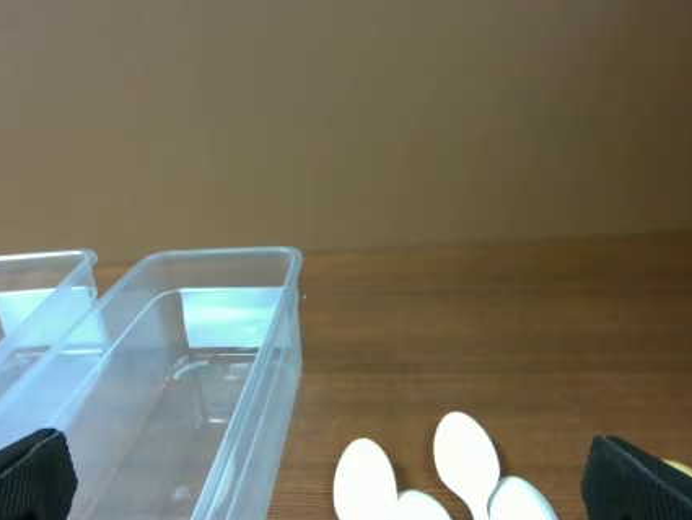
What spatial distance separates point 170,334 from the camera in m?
0.443

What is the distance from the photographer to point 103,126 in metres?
0.583

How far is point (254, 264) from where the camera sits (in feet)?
1.374

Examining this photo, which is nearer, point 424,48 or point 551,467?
point 551,467

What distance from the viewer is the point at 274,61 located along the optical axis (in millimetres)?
548

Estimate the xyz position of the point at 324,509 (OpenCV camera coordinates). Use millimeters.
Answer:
(-13, 146, 308)

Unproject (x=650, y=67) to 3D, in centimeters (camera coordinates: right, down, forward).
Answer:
(30.7, -19.4, 54.2)

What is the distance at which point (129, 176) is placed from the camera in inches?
23.97

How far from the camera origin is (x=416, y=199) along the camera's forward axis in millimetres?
612

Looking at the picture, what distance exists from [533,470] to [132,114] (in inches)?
20.47

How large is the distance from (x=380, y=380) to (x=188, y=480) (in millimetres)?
158

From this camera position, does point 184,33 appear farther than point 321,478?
Yes

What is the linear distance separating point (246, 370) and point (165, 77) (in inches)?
13.10

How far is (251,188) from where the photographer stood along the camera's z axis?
0.612 metres

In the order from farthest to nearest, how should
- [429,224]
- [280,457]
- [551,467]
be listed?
[429,224]
[280,457]
[551,467]

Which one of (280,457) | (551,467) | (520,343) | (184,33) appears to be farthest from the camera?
(184,33)

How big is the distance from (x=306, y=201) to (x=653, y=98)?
1.254 ft

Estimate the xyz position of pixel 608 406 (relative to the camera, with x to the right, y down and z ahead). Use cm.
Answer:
(18.1, 10.2, 37.0)

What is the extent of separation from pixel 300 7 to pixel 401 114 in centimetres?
14.9

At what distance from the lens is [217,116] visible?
0.576 m

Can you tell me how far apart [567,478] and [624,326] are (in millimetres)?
190

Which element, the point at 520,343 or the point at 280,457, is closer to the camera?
the point at 280,457

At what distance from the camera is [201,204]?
0.622 m
